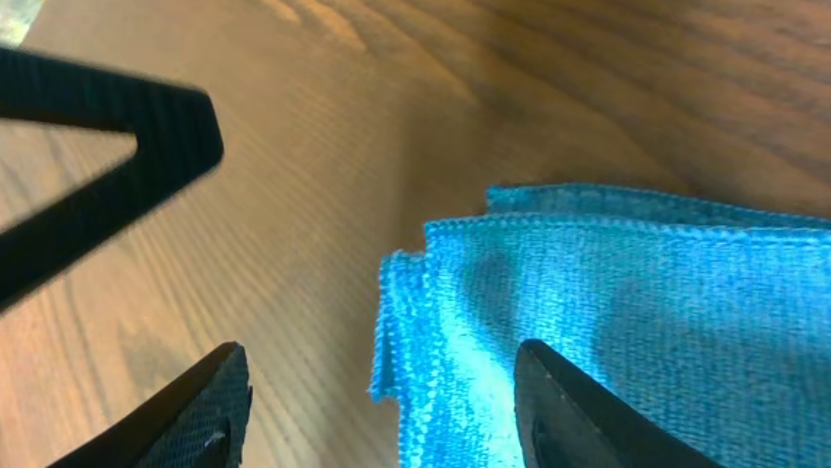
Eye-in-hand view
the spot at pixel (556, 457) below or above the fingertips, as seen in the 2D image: below
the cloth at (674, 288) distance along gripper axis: 4 cm
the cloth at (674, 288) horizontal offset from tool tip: 8 cm to the right
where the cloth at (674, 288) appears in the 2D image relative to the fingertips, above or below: above
